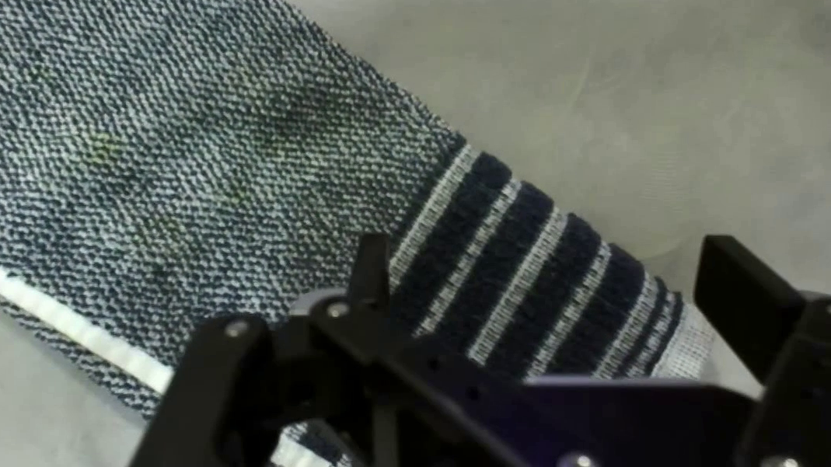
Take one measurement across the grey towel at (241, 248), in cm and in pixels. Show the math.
True size ~ 13.9 cm
Opposite edges: (127, 404), (373, 69)
Apparent size = sqrt((373 - 127)**2 + (404 - 69)**2) = 416 px
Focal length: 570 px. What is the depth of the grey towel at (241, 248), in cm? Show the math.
Depth = focal length * true size / apparent size = 570 * 13.9 / 416 = 19.0 cm
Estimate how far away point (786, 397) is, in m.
0.083
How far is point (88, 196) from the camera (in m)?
0.193
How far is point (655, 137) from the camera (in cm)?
23.2
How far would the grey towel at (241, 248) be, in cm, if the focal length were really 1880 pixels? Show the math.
Depth = focal length * true size / apparent size = 1880 * 13.9 / 416 = 62.8 cm
